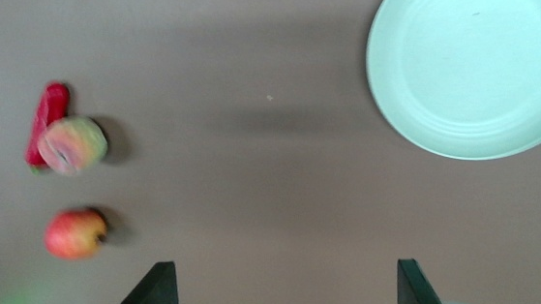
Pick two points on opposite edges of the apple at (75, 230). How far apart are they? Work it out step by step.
Actual size ≈ 7.3 cm
Edge pixels: (75, 209), (75, 258)
Apparent size = 258 − 209 = 49 px
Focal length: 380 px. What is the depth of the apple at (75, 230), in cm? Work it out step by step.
Distance = focal length × actual size / apparent size = 380 × 7.3 / 49 = 56.6 cm
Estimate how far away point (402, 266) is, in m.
0.137
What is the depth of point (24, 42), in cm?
52.3
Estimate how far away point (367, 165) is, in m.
0.467
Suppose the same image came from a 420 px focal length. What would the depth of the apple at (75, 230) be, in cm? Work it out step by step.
Distance = focal length × actual size / apparent size = 420 × 7.3 / 49 = 62.6 cm
